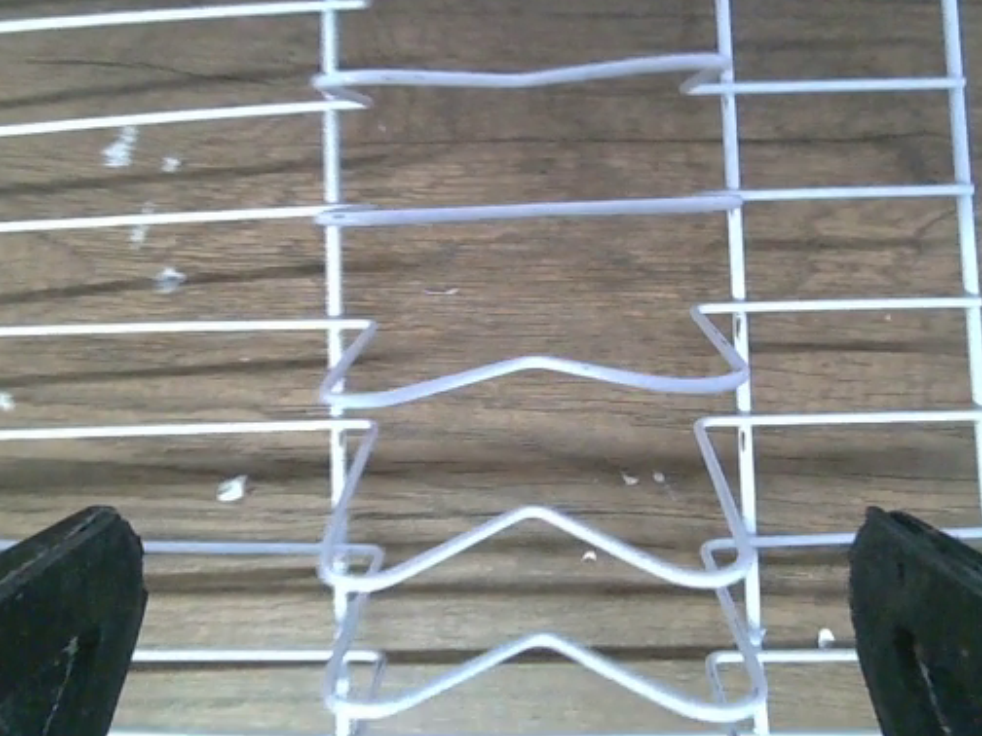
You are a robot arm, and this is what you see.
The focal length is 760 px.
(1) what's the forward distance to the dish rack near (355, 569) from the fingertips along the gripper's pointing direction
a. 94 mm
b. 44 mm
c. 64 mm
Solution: a. 94 mm
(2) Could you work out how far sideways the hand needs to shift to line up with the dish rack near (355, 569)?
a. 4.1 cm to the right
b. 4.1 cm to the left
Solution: b. 4.1 cm to the left
